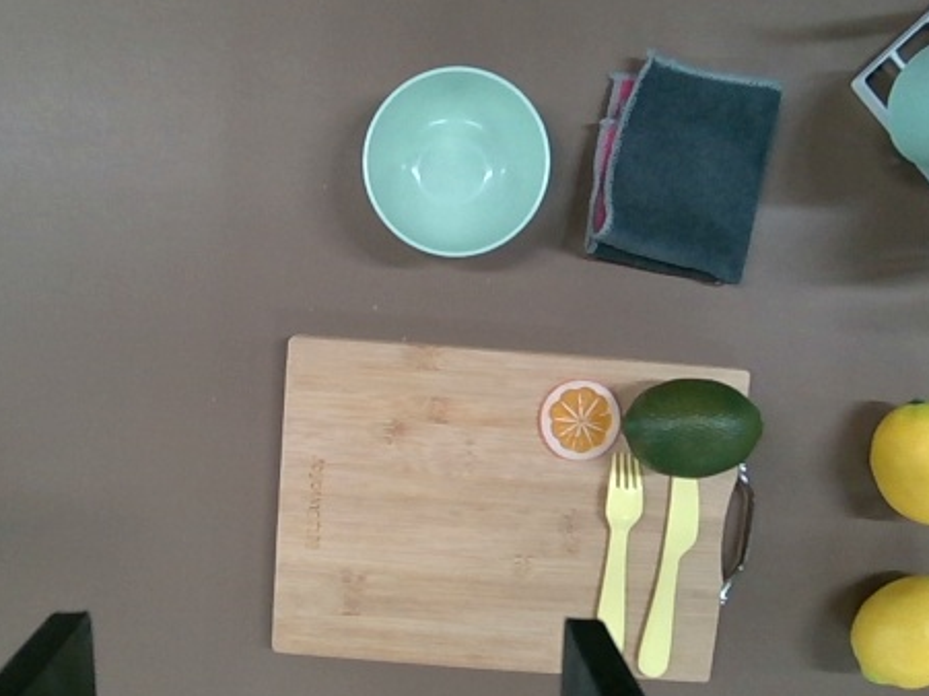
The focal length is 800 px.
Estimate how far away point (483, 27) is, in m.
0.556
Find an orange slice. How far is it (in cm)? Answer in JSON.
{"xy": [577, 414], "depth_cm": 56.7}
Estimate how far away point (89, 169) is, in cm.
57.2
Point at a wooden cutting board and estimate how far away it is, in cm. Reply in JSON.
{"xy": [439, 540], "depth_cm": 58.5}
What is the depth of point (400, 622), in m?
0.593
